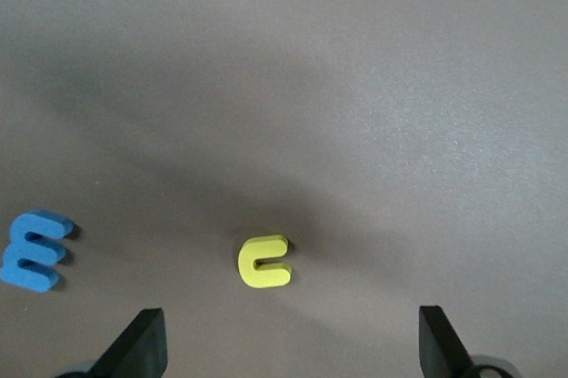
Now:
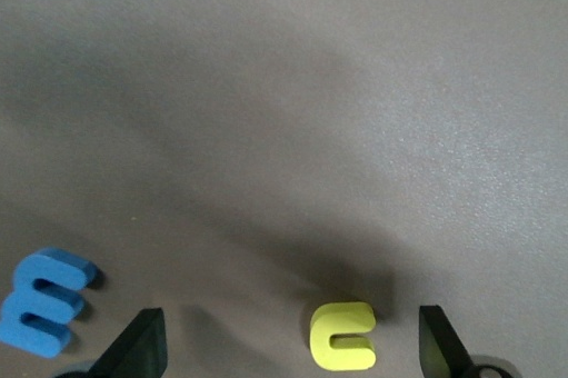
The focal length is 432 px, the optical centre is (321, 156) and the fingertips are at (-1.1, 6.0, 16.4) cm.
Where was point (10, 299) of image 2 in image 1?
[9, 249]
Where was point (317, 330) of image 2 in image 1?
[243, 257]
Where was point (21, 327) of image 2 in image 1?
[19, 270]
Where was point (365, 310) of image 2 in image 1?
[280, 240]
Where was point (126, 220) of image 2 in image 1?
[92, 184]
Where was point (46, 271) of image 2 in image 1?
[35, 226]
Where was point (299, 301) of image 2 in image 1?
[231, 236]
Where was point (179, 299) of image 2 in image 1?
[139, 243]
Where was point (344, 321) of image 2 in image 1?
[263, 249]
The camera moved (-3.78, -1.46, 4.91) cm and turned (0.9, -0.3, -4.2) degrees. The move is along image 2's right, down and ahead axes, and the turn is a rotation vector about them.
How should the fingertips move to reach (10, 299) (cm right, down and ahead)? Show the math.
Match in image 1: (9, 249)
Lens distortion: small
Without the rotation = (9, 249) rotated by (-0.9, 0.3, 4.2) degrees = (5, 233)
Parallax in y = 233 - 299 = -66 px
Pixels from centre = 233 - 156 = 77 px
Depth = (focal length × move down - pixels from centre × move ahead) / parallax = (432 × (-1.46) - 77 × 4.91) / (-66) = (-630.72 - 378.07) / (-66) = -1008.79 / (-66) = 15.3 cm
Right of the camera ≈ -11.2 cm
Down from the camera ≈ 5.2 cm
Offset = (right, down, depth) - fingertips = (-11.2, 5.2, 15.3) - (-1.1, 6.0, 16.4) = (-10.1, -0.8, -1.1) cm
If I closed now, would that point be between the fingertips? no
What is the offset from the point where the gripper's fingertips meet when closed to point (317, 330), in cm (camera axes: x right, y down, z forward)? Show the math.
Match in image 1: (243, 257)
Lens distortion: small
Without the rotation = (243, 257) rotated by (-0.9, 0.3, 4.2) degrees = (238, 258)
Parallax in x = 238 - 317 = -79 px
Pixels from centre = 238 - 321 = -83 px
Depth = (focal length × move right - pixels from centre × move ahead) / parallax = (432 × (-3.78) - (-83) × 4.91) / (-79) = (-1632.96 - (-407.53)) / (-79) = -1225.43 / (-79) = 15.5 cm
Right of the camera = (x - centre x) × depth / focal length = (317 - 321) × 15.5 / 432 = -0.1 cm
Down from the camera = (y - centre y) × depth / focal length = (330 - 156) × 15.5 / 432 = 6.2 cm
Offset = (right, down, depth) - fingertips = (-0.1, 6.2, 15.5) - (-1.1, 6.0, 16.4) = (1.0, 0.2, -0.9) cm
If I closed now, would that point be between the fingertips? yes
